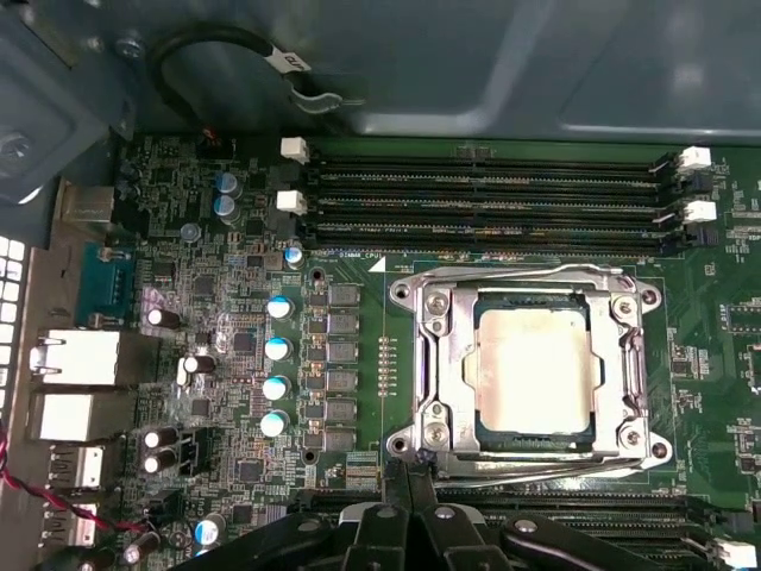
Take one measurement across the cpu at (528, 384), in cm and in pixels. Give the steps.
Actual span ≈ 4.4 cm
Opposite edges: (528, 308), (528, 433)
Apparent span = 433 − 308 = 125 px
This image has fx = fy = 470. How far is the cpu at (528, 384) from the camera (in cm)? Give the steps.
Distance from the camera = focal length × actual span ÷ apparent span = 470 × 4.4 ÷ 125 = 16.5 cm
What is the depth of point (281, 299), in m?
0.171
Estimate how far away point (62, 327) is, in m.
0.159
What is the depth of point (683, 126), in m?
0.181
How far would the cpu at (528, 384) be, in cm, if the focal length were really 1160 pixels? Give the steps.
Distance from the camera = focal length × actual span ÷ apparent span = 1160 × 4.4 ÷ 125 = 40.8 cm
